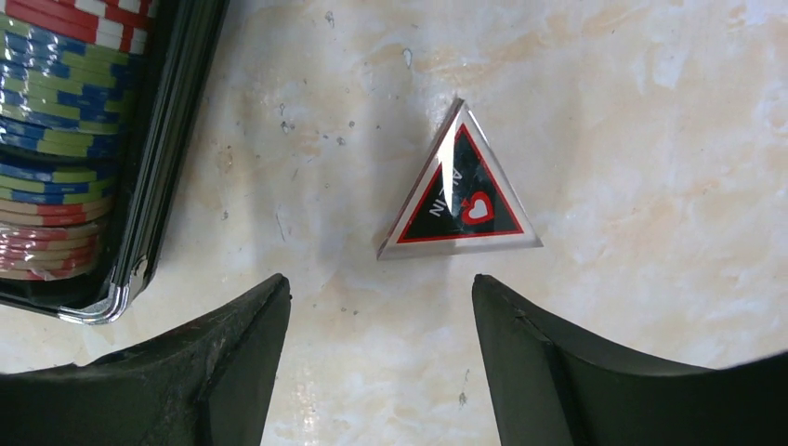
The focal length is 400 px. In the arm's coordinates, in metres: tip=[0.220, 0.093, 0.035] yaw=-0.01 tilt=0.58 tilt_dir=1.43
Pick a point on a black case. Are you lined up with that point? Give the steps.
Black case: pixel (85, 299)
Where the gripper would land: (379, 256)
Gap right in the image: about -0.096 m
Gap up in the image: about 0.002 m
Image right, in the arm's axes = (cos(yaw), sin(yaw)) = (cos(-0.01), sin(-0.01)) = (1.000, -0.010)
Image up, in the arm's axes = (-sin(yaw), cos(yaw)) = (0.010, 1.000)
Move = gap right * image right + gap up * image up = -0.096 * (1.000, -0.010) + 0.002 * (0.010, 1.000) = (-0.096, 0.003) m
Target = tip + move = (0.220, 0.093) + (-0.096, 0.003) = (0.124, 0.096) m
Distance to move = sqrt((-0.096)^2 + 0.003^2) = 0.096 m
Lined up (within 0.02 m)? 0.096 >= 0.02, so no
